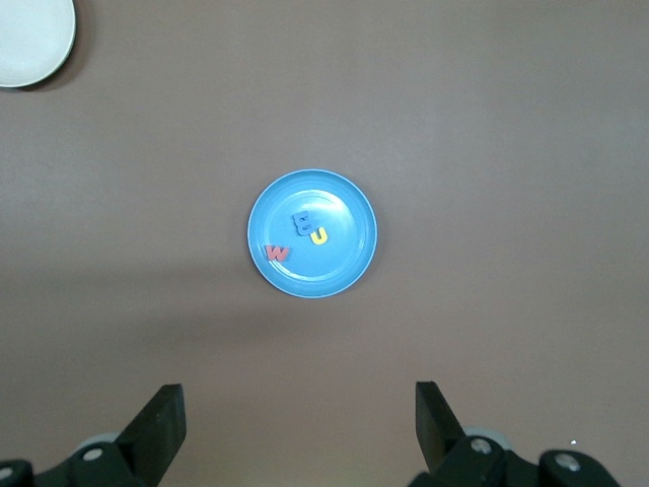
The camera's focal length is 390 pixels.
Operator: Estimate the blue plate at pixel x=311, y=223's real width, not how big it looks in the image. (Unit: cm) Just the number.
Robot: 19.7
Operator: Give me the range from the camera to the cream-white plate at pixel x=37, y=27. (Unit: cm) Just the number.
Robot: 56.9
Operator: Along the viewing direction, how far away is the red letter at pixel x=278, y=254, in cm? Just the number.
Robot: 61.5
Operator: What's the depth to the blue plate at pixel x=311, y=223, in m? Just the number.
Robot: 0.615
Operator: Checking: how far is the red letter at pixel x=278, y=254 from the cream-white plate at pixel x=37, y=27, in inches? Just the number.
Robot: 19.0
